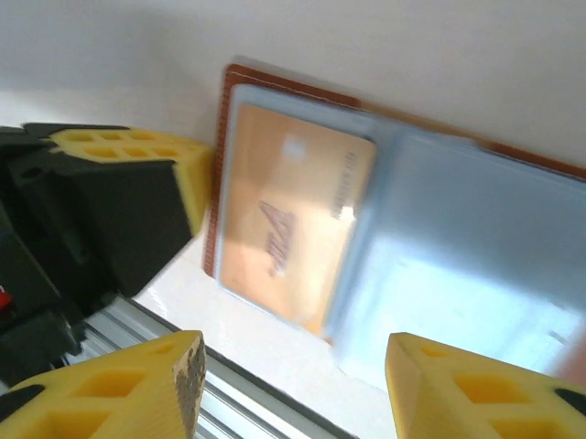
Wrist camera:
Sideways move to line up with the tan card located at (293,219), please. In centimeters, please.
0.1 cm to the left.
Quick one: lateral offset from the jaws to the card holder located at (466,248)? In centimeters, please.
5.4 cm to the right.
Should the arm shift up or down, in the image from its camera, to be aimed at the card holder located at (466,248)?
Up.
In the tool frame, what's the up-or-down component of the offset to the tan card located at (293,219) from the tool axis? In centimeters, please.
0.7 cm up.
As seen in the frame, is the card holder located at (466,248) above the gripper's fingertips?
Yes.
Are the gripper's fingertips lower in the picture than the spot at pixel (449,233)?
Yes.
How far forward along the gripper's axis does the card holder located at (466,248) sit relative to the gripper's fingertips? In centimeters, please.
2.9 cm.
